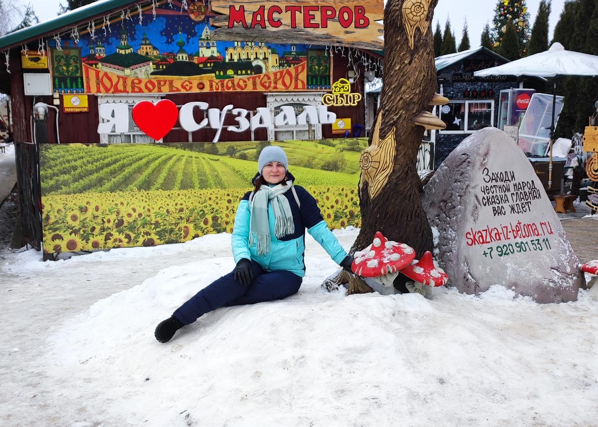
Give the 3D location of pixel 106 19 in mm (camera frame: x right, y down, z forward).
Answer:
(-3508, -3542, 10055)

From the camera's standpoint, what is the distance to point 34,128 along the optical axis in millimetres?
9758

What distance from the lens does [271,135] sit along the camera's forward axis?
1148 centimetres

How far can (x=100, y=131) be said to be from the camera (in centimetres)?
1066

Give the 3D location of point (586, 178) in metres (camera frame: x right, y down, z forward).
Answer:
(6.44, -0.79, 12.36)

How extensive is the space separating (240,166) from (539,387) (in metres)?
6.36

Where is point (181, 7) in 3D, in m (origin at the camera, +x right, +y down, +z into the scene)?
(-2.25, -3.94, 10.52)

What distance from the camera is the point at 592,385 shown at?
321 centimetres

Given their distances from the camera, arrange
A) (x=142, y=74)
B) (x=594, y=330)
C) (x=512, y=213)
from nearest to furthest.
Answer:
(x=594, y=330), (x=512, y=213), (x=142, y=74)

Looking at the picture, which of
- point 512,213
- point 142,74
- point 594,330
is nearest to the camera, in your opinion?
point 594,330

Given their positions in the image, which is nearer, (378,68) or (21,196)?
(21,196)

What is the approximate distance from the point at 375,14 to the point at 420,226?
794cm

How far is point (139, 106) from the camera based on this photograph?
32.3 feet

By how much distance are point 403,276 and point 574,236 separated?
17.8 feet

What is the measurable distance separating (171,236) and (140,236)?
45 cm

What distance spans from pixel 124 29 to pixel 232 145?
11.8 ft

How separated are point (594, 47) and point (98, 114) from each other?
44.7 ft

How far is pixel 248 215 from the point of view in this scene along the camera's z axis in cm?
443

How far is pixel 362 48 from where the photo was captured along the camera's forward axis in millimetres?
11305

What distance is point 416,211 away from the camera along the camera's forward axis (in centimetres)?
456

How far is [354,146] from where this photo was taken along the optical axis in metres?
9.30

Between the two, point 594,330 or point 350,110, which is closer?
point 594,330

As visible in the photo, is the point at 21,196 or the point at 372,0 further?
the point at 372,0
